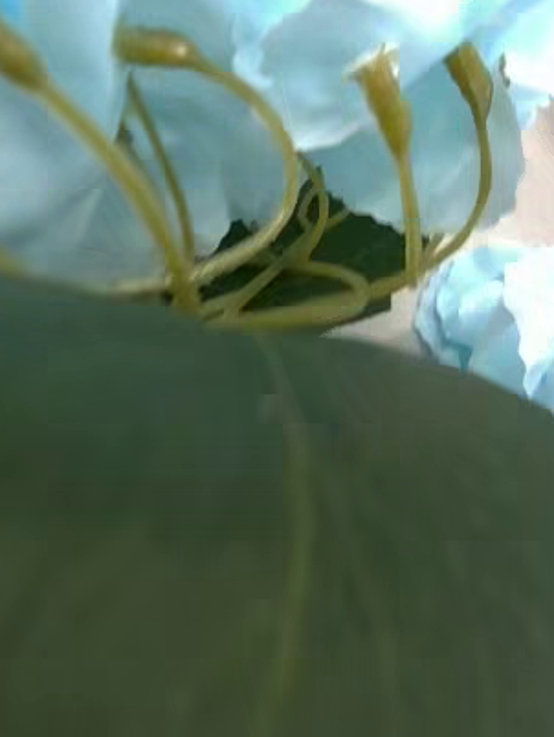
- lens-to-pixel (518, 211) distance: 230 mm.
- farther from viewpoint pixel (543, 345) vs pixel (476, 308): Pixel (476, 308).
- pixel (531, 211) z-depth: 233 mm.
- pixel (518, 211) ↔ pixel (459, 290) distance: 42 mm.
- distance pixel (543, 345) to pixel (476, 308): 34 mm.
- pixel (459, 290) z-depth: 207 mm.
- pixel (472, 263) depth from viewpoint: 215 mm.
